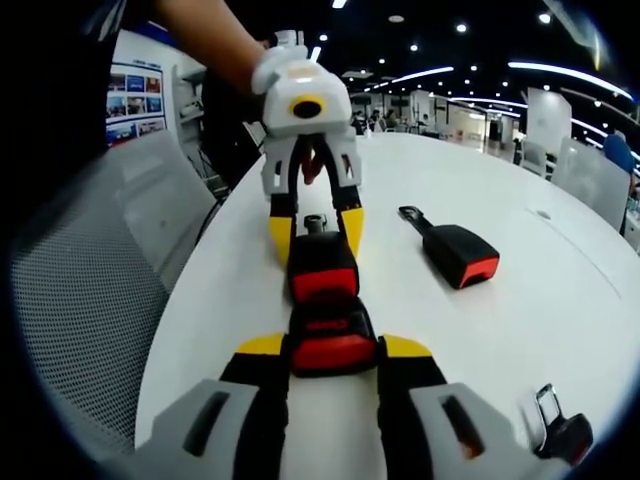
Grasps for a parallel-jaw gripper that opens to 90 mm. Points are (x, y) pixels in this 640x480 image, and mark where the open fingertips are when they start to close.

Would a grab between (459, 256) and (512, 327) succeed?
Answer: No

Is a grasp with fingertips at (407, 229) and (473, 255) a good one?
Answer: No

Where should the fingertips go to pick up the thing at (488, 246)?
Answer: [[416, 235], [464, 294]]

